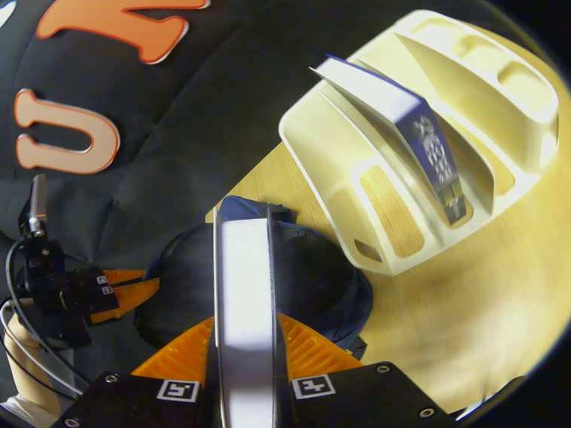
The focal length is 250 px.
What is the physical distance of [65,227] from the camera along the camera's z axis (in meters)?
0.544

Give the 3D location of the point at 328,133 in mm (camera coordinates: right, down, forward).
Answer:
(70, -135, 347)

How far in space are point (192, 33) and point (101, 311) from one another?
0.492 meters

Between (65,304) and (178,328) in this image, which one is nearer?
(65,304)

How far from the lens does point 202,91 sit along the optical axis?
1.341ft

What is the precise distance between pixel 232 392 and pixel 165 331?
0.675ft

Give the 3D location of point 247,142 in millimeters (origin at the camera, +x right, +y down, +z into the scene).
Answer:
(-91, -206, 584)

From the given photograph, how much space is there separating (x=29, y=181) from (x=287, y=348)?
78.2 centimetres

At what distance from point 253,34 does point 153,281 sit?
1.606 ft

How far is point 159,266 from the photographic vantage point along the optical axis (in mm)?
265

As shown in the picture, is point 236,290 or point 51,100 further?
point 51,100

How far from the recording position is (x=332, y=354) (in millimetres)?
92

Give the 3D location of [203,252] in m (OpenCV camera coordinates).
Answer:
(-0.096, 0.052, 0.272)

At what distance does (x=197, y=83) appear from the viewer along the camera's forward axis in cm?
38.7

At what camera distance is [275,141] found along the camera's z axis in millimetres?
617

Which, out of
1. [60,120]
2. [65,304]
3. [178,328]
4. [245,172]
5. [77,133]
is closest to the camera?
[65,304]

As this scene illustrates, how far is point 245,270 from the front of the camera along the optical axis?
5.01 inches

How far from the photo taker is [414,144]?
153 millimetres

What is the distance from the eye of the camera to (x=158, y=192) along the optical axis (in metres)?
0.637

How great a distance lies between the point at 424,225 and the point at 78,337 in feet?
1.473

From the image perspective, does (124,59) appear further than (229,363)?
Yes

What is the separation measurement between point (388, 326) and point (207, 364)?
306 millimetres

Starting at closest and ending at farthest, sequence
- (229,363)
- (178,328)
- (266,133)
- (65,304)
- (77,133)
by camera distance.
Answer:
(229,363), (65,304), (178,328), (77,133), (266,133)
